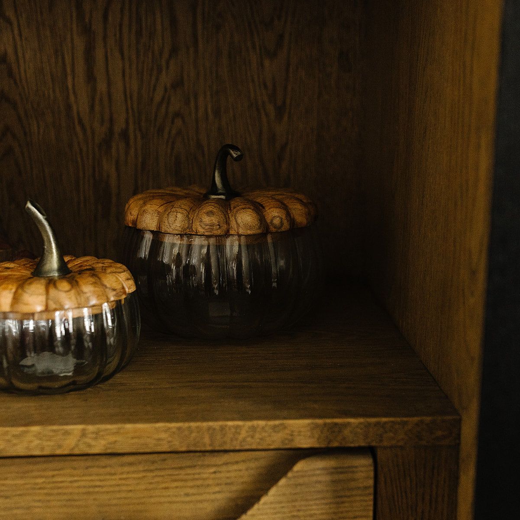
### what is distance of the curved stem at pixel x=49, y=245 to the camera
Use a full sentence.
Looking through the camera, the curved stem at pixel x=49, y=245 is about 0.765 m away.

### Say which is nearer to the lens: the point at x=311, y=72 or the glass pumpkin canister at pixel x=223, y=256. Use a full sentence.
Comparing how far the point at x=311, y=72 and the glass pumpkin canister at pixel x=223, y=256 are from the camera, the nearer is the glass pumpkin canister at pixel x=223, y=256.

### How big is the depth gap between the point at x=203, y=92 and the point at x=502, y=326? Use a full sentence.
Relative to the camera, the point at x=203, y=92 is deeper than the point at x=502, y=326 by 0.361 m.

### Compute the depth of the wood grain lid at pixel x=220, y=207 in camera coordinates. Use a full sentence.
The depth of the wood grain lid at pixel x=220, y=207 is 0.833 m.

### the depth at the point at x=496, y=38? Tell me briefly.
The scene depth at the point at x=496, y=38 is 0.645 m.

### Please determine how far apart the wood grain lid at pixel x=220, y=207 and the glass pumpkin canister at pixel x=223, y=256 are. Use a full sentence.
In the real scene, the wood grain lid at pixel x=220, y=207 and the glass pumpkin canister at pixel x=223, y=256 are separated by 0.045 m, point to point.

